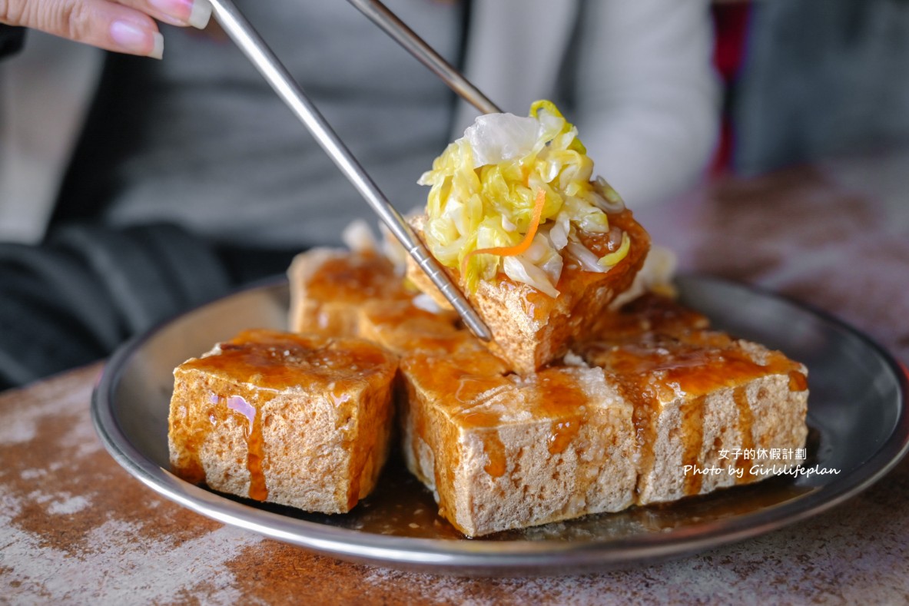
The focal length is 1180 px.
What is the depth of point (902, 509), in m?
0.292
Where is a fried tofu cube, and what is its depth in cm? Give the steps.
Location: (540, 312)
Opposite edges: (440, 306), (640, 267)
Span in pixels = √((640 - 440)² + (306 - 267)²) = 204 px
Physical span ≈ 5.0 cm
Distance from the camera = focal length × physical span / span in pixels = 1180 × 5.0 / 204 = 28.9 cm
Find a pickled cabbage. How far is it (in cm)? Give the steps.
Location: (518, 201)
Opposite edges: (427, 203), (620, 199)
Span in pixels = √((620 - 427)² + (203 - 199)²) = 193 px
Physical span ≈ 4.8 cm
Distance from the camera = focal length × physical span / span in pixels = 1180 × 4.8 / 193 = 29.3 cm
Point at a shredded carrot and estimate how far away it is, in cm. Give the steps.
Location: (520, 244)
Opposite edges: (462, 274), (545, 201)
Span in pixels = √((545 - 462)² + (274 - 201)²) = 111 px
Physical span ≈ 2.7 cm
Distance from the camera = focal length × physical span / span in pixels = 1180 × 2.7 / 111 = 28.7 cm
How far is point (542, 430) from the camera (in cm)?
27.4
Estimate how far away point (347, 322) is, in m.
0.356
